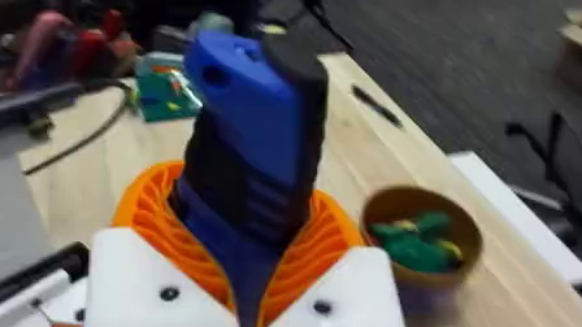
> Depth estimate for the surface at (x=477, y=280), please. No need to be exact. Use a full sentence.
The distance from the camera to the surface at (x=477, y=280) is 0.65 m.
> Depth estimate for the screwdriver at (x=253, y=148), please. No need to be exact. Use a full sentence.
The distance from the camera to the screwdriver at (x=253, y=148) is 0.16 m.
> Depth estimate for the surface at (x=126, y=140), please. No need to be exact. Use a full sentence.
The distance from the camera to the surface at (x=126, y=140) is 0.80 m.
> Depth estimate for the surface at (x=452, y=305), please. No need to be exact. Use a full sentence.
The distance from the camera to the surface at (x=452, y=305) is 0.61 m.
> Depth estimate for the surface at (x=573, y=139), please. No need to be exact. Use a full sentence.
The distance from the camera to the surface at (x=573, y=139) is 1.53 m.
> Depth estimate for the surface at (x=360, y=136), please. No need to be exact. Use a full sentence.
The distance from the camera to the surface at (x=360, y=136) is 0.88 m.
